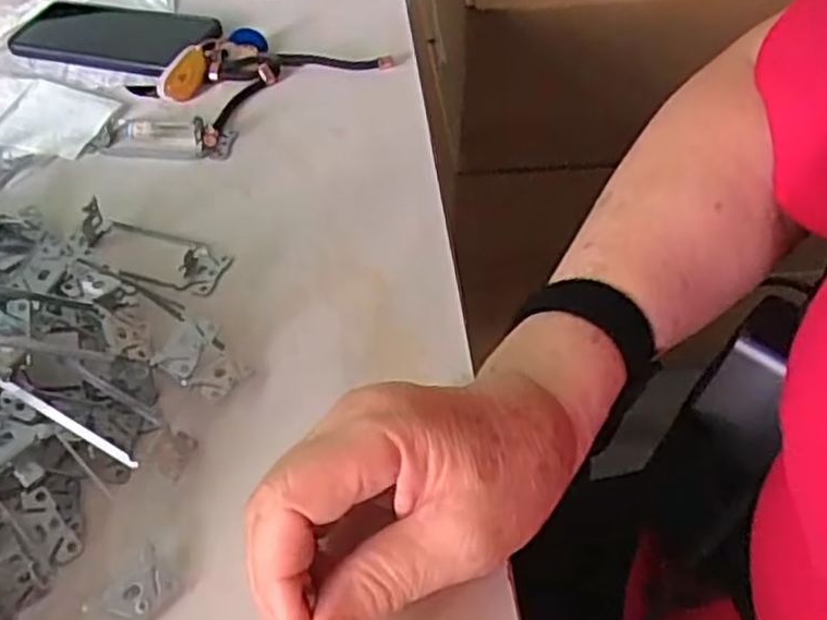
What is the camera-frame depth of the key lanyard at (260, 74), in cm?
56.4
